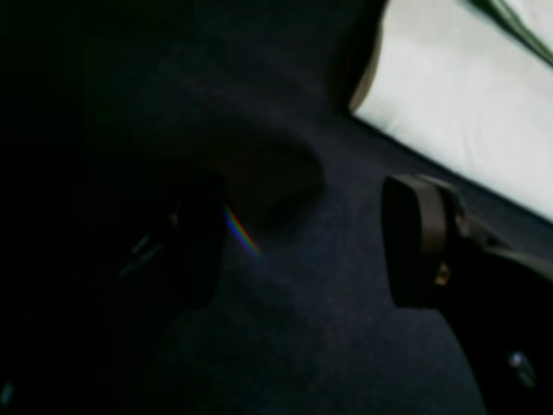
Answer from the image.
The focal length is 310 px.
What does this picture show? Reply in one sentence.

A dim view from a gripper camera shows two dark gripper fingers over a dark surface, with a white cloth-like item with a green stripe at the top right.

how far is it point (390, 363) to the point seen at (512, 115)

14.2 centimeters

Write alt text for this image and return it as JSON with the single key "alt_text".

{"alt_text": "Two dark gripper fingers above a dark surface, with a pale, fabric-like item in the upper right corner and a faint rainbow streak of light."}

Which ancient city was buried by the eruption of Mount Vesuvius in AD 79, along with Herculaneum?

Pompeii

